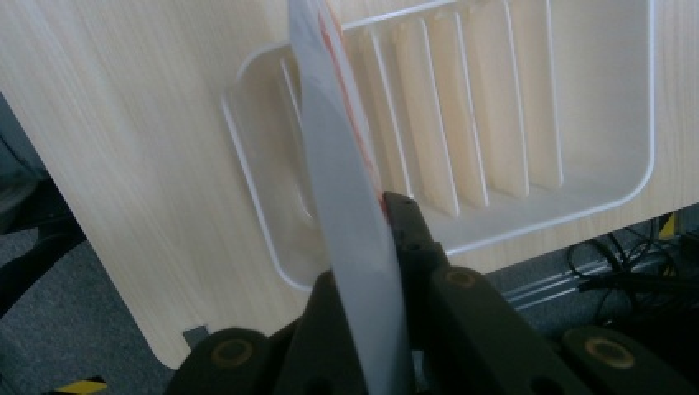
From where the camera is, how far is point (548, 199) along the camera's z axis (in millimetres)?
241

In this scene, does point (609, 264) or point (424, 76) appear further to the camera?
point (609, 264)

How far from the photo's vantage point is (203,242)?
294 millimetres

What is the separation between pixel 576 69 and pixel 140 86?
30.1 cm

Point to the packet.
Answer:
[347, 190]

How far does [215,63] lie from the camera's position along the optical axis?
0.258 metres

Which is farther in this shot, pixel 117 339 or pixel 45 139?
pixel 117 339

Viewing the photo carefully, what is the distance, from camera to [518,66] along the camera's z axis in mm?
226

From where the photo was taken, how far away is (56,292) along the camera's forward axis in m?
0.925

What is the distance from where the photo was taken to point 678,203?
1.120ft

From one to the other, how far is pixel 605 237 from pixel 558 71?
1.058 metres

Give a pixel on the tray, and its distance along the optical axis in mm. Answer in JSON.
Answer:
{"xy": [510, 204], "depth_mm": 246}

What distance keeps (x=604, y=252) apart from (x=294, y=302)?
1.122 m

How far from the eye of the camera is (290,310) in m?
0.320

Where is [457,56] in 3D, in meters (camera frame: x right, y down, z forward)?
(0.067, -0.087, 0.220)

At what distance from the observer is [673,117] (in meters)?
0.316

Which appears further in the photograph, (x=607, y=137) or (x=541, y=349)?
(x=607, y=137)

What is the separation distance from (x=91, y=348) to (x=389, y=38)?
3.811ft

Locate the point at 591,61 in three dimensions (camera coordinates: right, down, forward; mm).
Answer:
(154, -87, 227)
